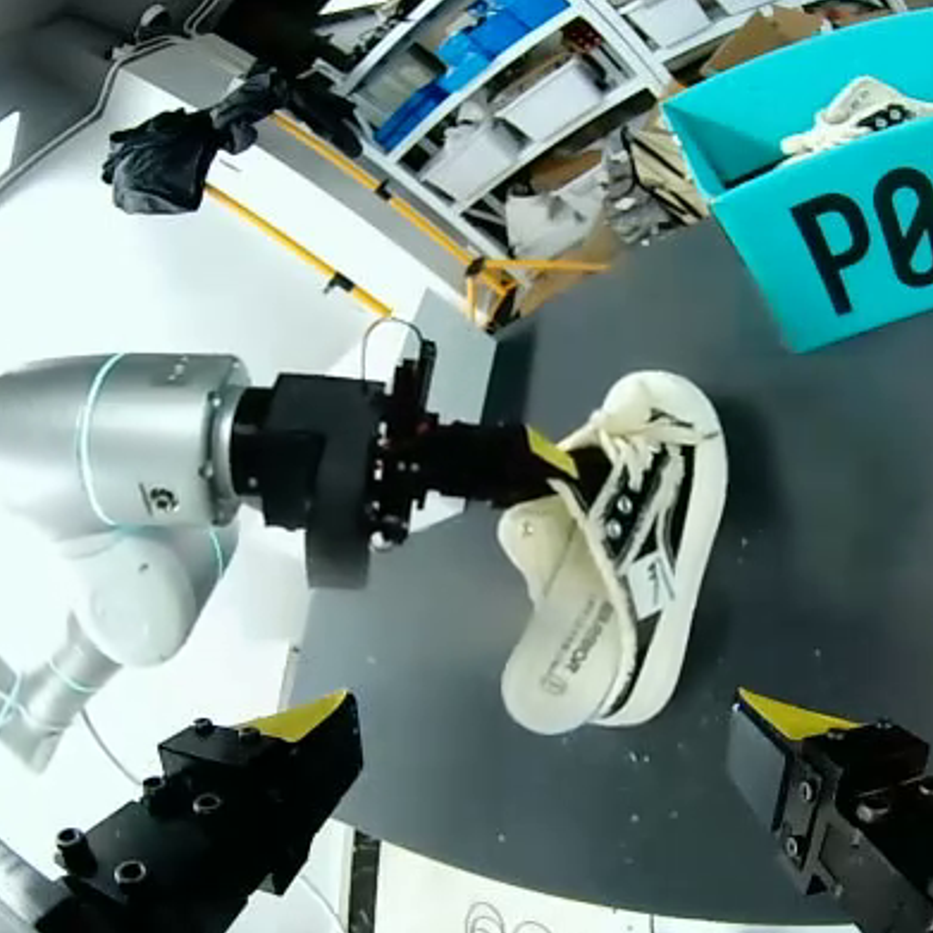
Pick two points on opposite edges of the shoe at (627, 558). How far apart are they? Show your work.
Real span ≈ 13.5 cm
Edge pixels: (499, 524), (699, 577)
Apparent span = sqrt((699 - 499)^2 + (577 - 524)^2) = 207 px
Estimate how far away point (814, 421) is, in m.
0.323
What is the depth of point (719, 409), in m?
0.389
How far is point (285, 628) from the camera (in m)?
1.533
